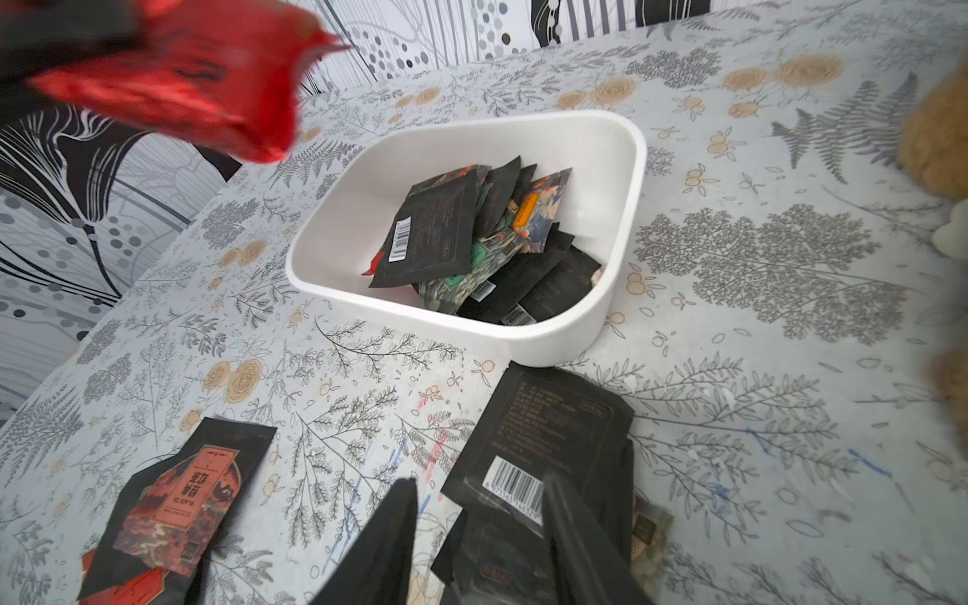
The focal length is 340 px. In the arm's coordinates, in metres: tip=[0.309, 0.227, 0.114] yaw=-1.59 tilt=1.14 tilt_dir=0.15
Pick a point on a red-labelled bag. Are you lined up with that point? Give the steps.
Red-labelled bag: at (206, 82)
Going straight down, the gripper lands at: (546, 534)
Error right in the picture ≈ -0.059 m
Error up in the picture ≈ 0.093 m
Picture right, in the arm's axes = (cos(yaw), sin(yaw)) = (cos(-1.59), sin(-1.59)) = (-0.019, -1.000)
Picture up, in the arm's axes = (-sin(yaw), cos(yaw)) = (1.000, -0.019)
Move = error right × picture right + error up × picture up = -0.059 × (-0.019, -1.000) + 0.093 × (1.000, -0.019) = (0.094, 0.057) m
Goal = tip + move = (0.309, 0.227) + (0.094, 0.057) = (0.403, 0.284) m
Length of the move = √(0.094² + 0.057²) = 0.110 m
Lined up (within 0.02 m)? 0.110 ≥ 0.02, so no
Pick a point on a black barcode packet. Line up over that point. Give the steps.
Black barcode packet: at (425, 248)
Going straight down, the gripper lands at: (546, 534)
Error right in the picture ≈ -0.062 m
Error up in the picture ≈ 0.162 m
Picture right, in the arm's axes = (cos(yaw), sin(yaw)) = (cos(-1.59), sin(-1.59)) = (-0.019, -1.000)
Picture up, in the arm's axes = (-sin(yaw), cos(yaw)) = (1.000, -0.019)
Move = error right × picture right + error up × picture up = -0.062 × (-0.019, -1.000) + 0.162 × (1.000, -0.019) = (0.163, 0.059) m
Goal = tip + move = (0.309, 0.227) + (0.163, 0.059) = (0.472, 0.286) m
Length of the move = √(0.163² + 0.059²) = 0.173 m
Lined up before moving (within 0.02 m)? 0.173 ≥ 0.02, so no
